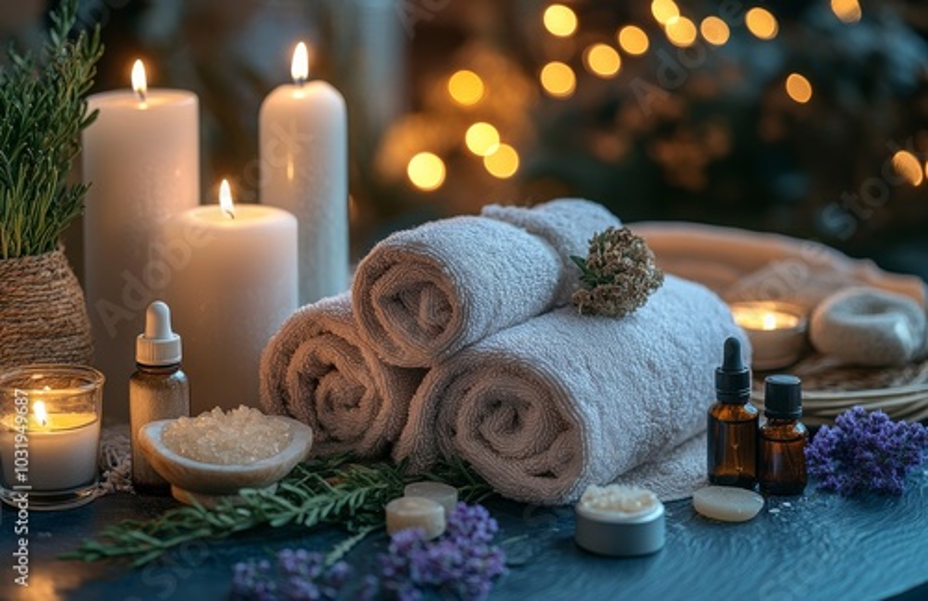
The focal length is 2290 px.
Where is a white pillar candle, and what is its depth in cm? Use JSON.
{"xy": [132, 214], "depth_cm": 136.3}
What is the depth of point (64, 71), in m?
1.295
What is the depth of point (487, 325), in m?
1.249
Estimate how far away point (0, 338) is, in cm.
128.6
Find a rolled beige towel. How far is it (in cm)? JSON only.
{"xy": [580, 399], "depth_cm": 122.8}
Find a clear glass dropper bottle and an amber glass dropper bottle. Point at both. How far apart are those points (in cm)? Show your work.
Clear glass dropper bottle: pixel (154, 390), depth ≈ 125.4 cm
Amber glass dropper bottle: pixel (732, 423), depth ≈ 127.7 cm
Offset across the image ≈ 31.9 cm
Depth offset = 127.7 − 125.4 = 2.3 cm
Distance = √(offset across the image² + depth offset²) = √(31.9² + 2.3²) = 32.0 cm
